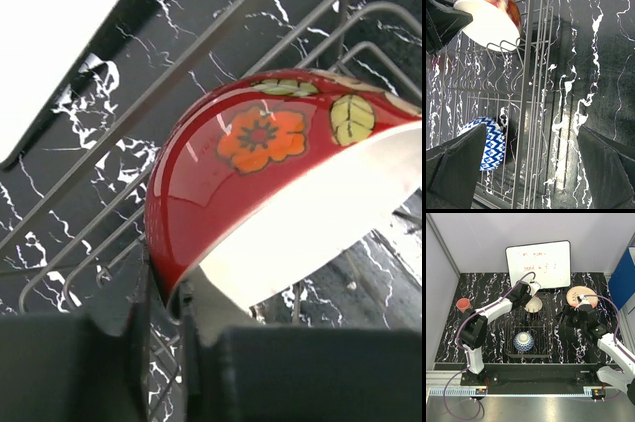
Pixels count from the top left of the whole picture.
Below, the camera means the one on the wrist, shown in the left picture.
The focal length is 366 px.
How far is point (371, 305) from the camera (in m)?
0.21
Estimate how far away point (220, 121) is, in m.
0.12
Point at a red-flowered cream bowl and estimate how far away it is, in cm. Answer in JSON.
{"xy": [247, 160], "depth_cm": 10.6}
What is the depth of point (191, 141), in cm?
12.7
